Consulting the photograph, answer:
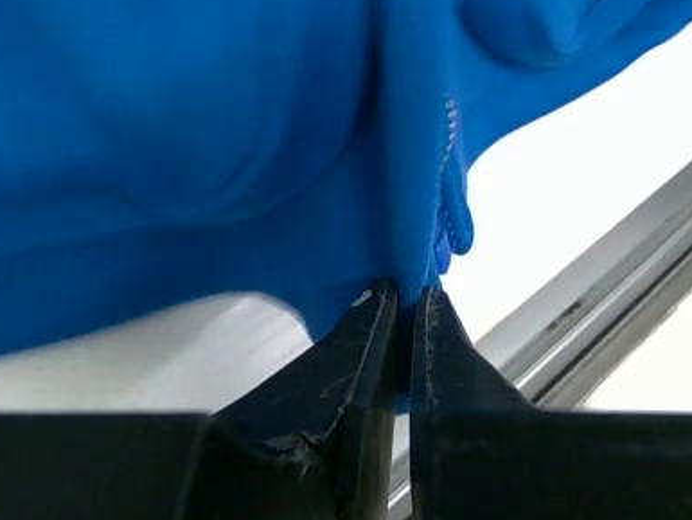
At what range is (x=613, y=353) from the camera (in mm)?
255

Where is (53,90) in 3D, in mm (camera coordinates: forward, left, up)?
(152, 60, 35)

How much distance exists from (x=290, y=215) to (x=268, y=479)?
0.453ft

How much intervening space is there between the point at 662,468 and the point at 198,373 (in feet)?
0.519

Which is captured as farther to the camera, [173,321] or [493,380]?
[173,321]

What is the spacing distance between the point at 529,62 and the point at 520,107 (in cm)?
1.5

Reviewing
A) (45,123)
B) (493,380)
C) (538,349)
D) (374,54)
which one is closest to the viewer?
(493,380)

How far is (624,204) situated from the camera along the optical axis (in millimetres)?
259

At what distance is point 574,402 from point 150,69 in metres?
0.174

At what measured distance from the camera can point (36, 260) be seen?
0.517 feet

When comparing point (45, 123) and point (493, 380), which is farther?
point (45, 123)

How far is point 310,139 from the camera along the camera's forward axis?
0.180 meters

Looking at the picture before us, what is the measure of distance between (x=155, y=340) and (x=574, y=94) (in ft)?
0.528

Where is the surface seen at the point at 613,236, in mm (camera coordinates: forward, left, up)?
(261, -103, 9)

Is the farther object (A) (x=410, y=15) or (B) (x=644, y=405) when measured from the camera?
(B) (x=644, y=405)

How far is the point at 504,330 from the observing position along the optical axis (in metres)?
0.231

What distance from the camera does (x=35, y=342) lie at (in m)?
0.163

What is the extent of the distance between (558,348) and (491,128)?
3.23 inches

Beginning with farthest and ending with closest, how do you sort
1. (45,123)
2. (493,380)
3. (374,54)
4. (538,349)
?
(538,349) > (374,54) > (45,123) > (493,380)

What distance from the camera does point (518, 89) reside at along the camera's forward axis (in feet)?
0.751

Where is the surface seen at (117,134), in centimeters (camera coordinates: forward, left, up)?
(15.8, 4.9, 2.7)

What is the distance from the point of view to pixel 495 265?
22.7cm

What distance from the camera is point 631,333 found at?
26.1cm
